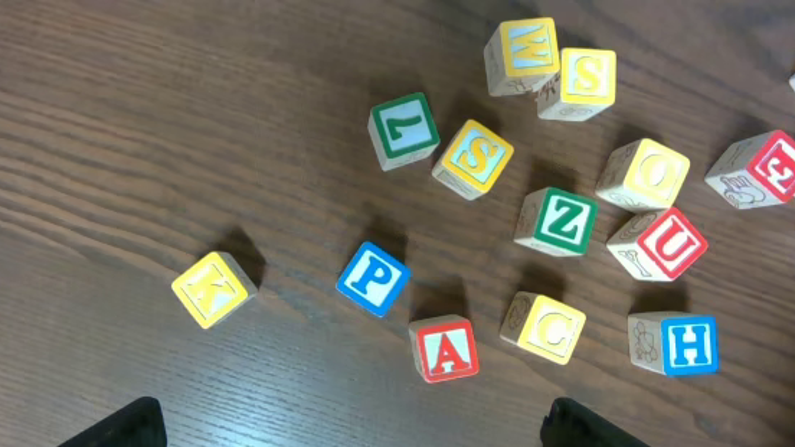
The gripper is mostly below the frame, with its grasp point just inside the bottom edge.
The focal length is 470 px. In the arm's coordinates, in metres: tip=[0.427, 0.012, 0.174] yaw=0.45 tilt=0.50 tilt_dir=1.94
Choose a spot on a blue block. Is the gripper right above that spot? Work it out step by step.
Blue block: at (373, 279)
Going straight down, the gripper lands at: (335, 331)
Gap right in the picture ≈ 0.019 m
Gap up in the picture ≈ 0.031 m
Picture right, in the arm's axes = (cos(yaw), sin(yaw)) = (cos(0.45), sin(0.45)) = (0.900, 0.435)
Picture up, in the arm's axes = (-sin(yaw), cos(yaw)) = (-0.435, 0.900)
Move = gap right × picture right + gap up × picture up = 0.019 × (0.900, 0.435) + 0.031 × (-0.435, 0.900) = (0.004, 0.036) m
Goal = tip + move = (0.427, 0.012) + (0.004, 0.036) = (0.431, 0.048) m
Distance to move = √(0.004² + 0.036²) = 0.036 m
Lined up (within 0.02 m)? 0.036 ≥ 0.02, so no
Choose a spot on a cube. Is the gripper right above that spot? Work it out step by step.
Cube: at (402, 129)
Going straight down, the gripper lands at: (335, 331)
Gap right in the picture ≈ 0.034 m
Gap up in the picture ≈ 0.110 m
Picture right, in the arm's axes = (cos(yaw), sin(yaw)) = (cos(0.45), sin(0.45)) = (0.900, 0.435)
Picture up, in the arm's axes = (-sin(yaw), cos(yaw)) = (-0.435, 0.900)
Move = gap right × picture right + gap up × picture up = 0.034 × (0.900, 0.435) + 0.110 × (-0.435, 0.900) = (-0.017, 0.114) m
Goal = tip + move = (0.427, 0.012) + (-0.017, 0.114) = (0.410, 0.126) m
Distance to move = √((-0.017)² + 0.114²) = 0.115 m
Lined up (within 0.02 m)? 0.115 ≥ 0.02, so no
